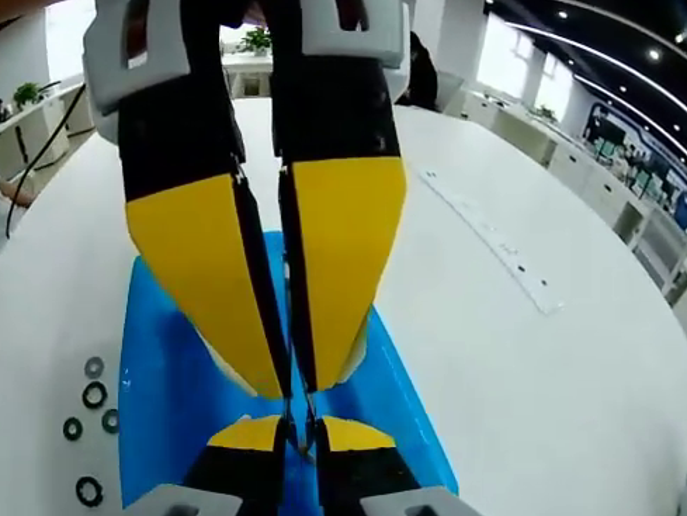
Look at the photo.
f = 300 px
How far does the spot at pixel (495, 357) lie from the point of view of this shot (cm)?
19.8
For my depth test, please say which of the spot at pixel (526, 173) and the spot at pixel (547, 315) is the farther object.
spot at pixel (526, 173)
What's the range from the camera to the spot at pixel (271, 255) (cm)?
18.0
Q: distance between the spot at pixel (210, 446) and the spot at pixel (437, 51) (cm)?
443.5
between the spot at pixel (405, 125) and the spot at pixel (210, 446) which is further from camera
spot at pixel (405, 125)
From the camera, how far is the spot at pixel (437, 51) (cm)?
317.1
